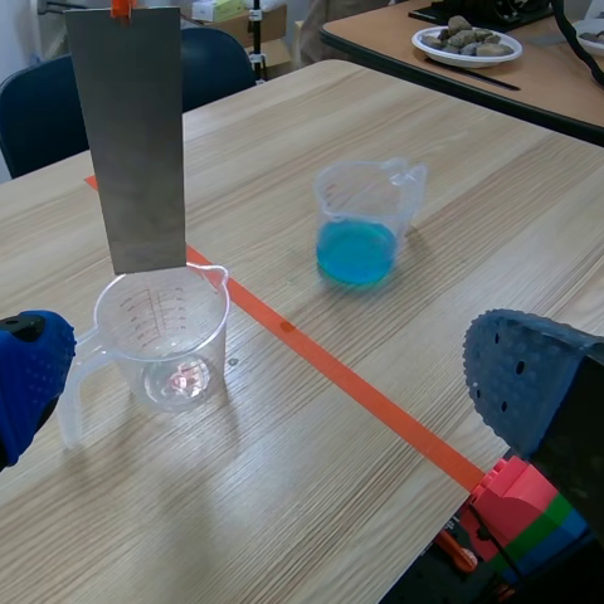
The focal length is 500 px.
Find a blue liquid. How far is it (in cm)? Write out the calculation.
Position in the image: (356, 251)
Edges: (317, 252), (395, 252)
Apparent size = 395 - 317 = 78 px
True size ≈ 7.0 cm
Depth = focal length * true size / apparent size = 500 * 7.0 / 78 = 44.9 cm
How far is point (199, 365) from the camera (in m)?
0.343
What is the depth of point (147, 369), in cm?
31.7
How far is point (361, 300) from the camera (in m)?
0.456
